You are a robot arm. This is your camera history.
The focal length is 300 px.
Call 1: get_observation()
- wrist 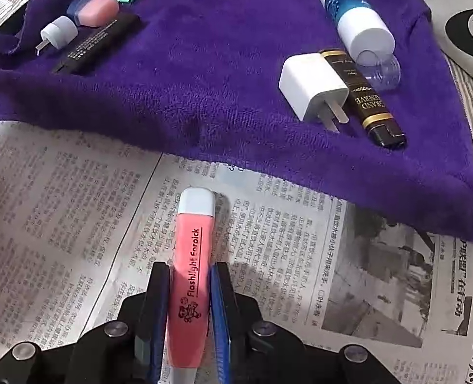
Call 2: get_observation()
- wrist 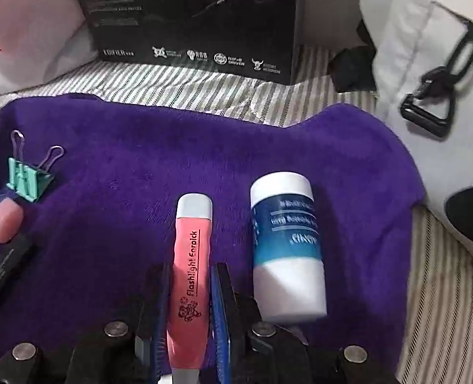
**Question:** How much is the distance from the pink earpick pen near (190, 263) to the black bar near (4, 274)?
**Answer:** Approximately 14.3 centimetres

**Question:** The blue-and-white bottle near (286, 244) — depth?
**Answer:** Approximately 13.9 centimetres

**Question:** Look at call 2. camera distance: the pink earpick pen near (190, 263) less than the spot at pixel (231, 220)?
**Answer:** Yes

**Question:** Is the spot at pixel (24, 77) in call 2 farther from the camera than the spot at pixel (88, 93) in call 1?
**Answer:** Yes

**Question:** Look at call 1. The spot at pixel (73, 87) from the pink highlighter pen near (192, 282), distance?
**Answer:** Approximately 10.9 centimetres

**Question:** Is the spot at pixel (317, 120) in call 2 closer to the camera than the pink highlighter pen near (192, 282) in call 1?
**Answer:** No

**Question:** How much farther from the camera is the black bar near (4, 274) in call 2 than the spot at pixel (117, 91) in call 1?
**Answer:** 2.9 centimetres

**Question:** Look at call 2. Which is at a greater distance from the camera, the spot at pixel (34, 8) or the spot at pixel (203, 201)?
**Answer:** The spot at pixel (34, 8)

